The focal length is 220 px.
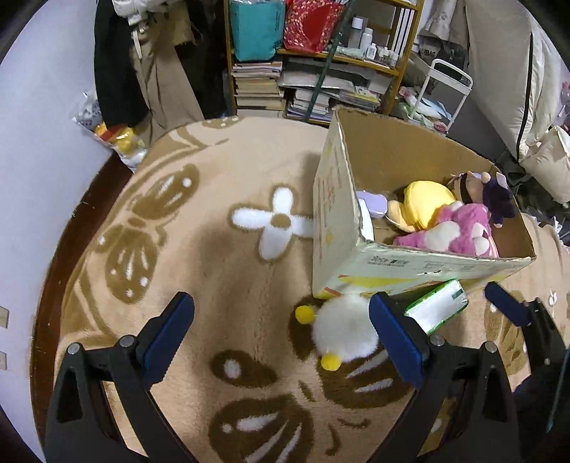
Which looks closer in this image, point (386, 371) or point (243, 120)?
point (386, 371)

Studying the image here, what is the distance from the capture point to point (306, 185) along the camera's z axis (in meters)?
0.259

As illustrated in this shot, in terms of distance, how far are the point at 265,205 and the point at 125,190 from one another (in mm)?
235

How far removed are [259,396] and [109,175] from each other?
1.154 m

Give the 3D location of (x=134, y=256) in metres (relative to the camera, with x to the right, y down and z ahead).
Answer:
(-0.173, 0.029, 0.217)

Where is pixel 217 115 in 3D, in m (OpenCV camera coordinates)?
(-0.309, -0.556, 0.916)

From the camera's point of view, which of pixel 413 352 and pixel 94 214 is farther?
pixel 94 214

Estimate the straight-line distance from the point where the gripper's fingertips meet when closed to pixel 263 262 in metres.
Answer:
0.078

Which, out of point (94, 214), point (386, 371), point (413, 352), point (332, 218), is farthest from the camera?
point (94, 214)

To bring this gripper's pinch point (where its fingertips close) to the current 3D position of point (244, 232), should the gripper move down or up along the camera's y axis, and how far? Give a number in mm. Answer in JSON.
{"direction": "up", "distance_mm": 34}

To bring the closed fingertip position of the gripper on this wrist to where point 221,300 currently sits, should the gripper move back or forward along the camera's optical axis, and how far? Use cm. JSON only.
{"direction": "forward", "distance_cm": 5.8}

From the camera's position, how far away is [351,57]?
2.004 ft

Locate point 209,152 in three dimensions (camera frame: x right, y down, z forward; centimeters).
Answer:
(-10.6, -11.7, 29.5)

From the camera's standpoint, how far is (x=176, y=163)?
0.287 meters

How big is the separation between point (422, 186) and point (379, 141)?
0.075m

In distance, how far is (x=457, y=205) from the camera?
0.567 feet

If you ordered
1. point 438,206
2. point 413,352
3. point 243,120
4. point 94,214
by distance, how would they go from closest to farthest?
point 413,352
point 438,206
point 243,120
point 94,214

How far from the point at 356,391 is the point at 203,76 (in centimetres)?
109.3

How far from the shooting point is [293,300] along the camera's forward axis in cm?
18.9

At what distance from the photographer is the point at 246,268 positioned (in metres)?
0.204

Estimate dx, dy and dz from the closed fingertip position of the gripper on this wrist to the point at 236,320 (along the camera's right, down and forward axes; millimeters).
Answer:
(-39, 43, 49)

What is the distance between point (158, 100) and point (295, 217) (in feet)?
2.778

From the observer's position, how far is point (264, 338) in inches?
6.75

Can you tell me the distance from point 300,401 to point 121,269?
0.786ft

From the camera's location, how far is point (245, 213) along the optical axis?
23.5cm

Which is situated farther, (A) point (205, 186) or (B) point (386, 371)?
(A) point (205, 186)

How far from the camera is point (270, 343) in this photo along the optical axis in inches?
6.66
